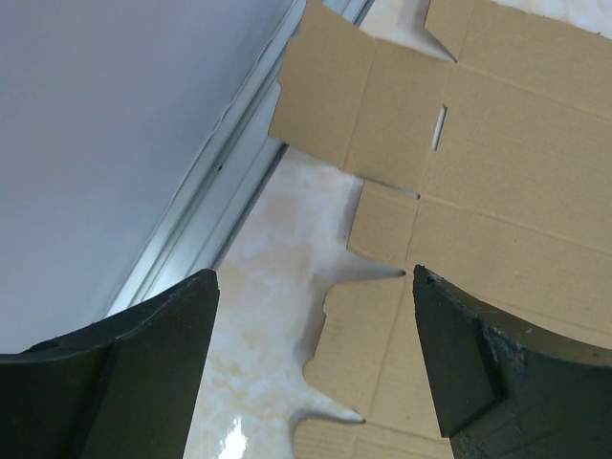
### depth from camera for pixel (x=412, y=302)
around 8.9 inches

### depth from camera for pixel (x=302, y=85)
around 8.3 inches

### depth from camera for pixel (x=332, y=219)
around 8.9 inches

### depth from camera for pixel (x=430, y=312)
around 4.9 inches

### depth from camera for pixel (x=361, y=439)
around 8.6 inches

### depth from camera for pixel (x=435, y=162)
around 9.2 inches

